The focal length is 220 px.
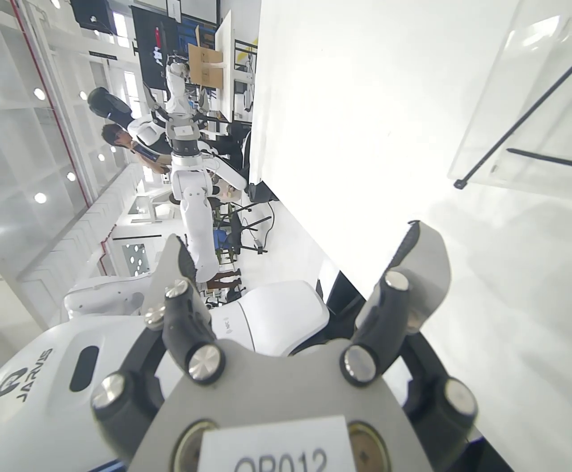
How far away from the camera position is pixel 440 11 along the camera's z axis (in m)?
0.160

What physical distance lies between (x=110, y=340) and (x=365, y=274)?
0.452m

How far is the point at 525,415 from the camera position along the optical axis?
127mm

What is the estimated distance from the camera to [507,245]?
0.133 metres

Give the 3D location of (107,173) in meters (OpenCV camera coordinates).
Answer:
(-4.751, -1.338, 5.127)

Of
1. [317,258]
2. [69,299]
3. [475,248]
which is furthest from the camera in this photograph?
[317,258]

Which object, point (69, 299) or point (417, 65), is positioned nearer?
point (417, 65)

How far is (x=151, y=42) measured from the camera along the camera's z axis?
11.063ft

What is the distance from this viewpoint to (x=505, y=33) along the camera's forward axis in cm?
12.8

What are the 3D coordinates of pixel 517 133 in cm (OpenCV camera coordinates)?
(14.2, -5.7, 12.6)

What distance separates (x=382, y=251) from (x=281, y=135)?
1.125 ft

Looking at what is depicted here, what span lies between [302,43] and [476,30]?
0.294m

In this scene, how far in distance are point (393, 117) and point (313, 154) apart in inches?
5.90

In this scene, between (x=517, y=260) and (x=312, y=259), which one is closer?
(x=517, y=260)

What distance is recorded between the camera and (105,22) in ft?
10.841

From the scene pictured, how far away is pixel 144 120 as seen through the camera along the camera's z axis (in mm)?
1431

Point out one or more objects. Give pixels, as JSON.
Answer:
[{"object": "clear plastic sheet", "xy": [500, 81]}, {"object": "black zip tie", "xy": [506, 134]}]

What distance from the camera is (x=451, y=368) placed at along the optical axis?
0.164 meters
